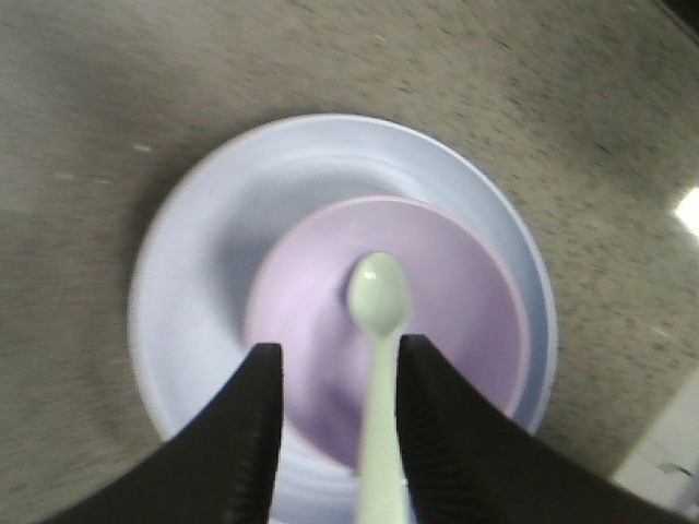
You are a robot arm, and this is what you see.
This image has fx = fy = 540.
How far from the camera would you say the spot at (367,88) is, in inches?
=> 13.5
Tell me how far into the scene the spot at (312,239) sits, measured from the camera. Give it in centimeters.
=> 28.3
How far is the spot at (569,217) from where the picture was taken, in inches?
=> 13.3
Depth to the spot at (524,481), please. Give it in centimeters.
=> 6.6
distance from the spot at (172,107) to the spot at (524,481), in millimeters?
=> 307
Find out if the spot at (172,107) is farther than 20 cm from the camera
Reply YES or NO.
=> YES
